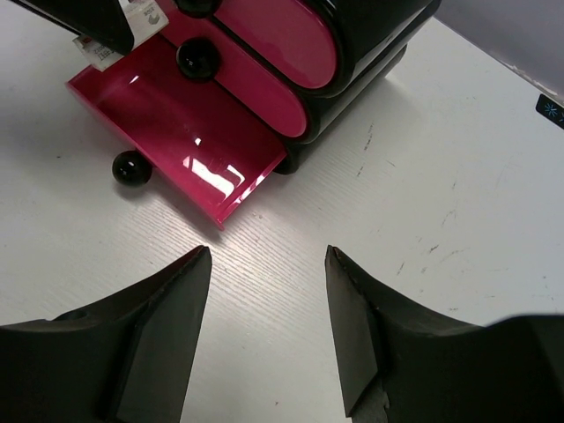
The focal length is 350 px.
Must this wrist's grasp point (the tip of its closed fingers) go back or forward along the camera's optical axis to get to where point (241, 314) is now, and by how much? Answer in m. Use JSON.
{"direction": "forward", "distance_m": 0.139}

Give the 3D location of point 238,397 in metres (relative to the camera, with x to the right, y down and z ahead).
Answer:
(-0.034, 0.141, 0.269)

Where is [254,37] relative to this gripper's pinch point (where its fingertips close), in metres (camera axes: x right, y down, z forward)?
(-0.011, -0.126, 0.060)

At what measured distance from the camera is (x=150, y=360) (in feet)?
0.273

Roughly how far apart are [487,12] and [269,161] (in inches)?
15.02

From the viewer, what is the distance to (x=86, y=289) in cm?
27.0

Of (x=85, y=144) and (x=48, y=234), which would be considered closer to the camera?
(x=48, y=234)

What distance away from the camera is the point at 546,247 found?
0.378 metres

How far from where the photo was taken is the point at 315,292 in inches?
12.11

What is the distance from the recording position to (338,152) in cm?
35.7

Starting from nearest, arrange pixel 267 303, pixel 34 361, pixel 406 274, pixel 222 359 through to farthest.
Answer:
pixel 34 361 < pixel 222 359 < pixel 267 303 < pixel 406 274

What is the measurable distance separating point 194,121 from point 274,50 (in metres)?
0.141

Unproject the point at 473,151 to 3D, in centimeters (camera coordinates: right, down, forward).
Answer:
(22.2, -7.6, 39.7)

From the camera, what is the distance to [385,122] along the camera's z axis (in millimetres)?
382

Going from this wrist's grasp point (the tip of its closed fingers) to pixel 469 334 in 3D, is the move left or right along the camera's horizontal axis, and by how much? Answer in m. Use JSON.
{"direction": "right", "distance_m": 0.029}

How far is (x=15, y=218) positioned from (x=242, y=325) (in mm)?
202

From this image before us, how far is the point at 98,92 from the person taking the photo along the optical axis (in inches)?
11.91

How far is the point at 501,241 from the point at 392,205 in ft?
0.426

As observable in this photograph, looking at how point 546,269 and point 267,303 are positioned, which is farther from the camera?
point 546,269

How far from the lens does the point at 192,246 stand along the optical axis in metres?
0.297

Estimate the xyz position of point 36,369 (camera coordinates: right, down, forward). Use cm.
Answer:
(-3.6, 2.2, 4.9)

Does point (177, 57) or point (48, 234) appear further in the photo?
point (48, 234)

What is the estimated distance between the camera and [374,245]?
13.13 inches

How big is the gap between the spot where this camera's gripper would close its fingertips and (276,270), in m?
0.160

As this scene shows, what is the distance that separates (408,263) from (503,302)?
10.9cm

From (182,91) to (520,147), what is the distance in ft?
1.301

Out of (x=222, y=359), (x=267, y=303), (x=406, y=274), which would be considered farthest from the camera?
(x=406, y=274)
